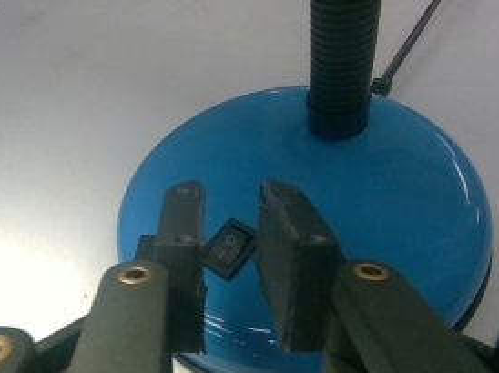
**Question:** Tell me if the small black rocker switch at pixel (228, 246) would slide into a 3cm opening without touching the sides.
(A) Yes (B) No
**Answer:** (A) Yes

